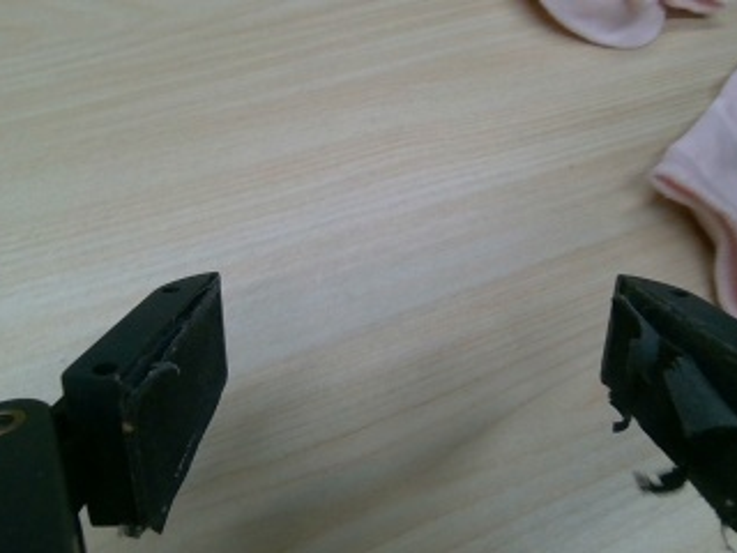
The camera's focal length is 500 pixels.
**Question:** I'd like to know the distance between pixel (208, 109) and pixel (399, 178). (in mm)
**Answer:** 62

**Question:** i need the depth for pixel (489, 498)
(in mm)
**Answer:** 114

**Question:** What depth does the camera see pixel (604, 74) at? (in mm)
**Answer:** 187

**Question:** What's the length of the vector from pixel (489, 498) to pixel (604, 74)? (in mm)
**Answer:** 159

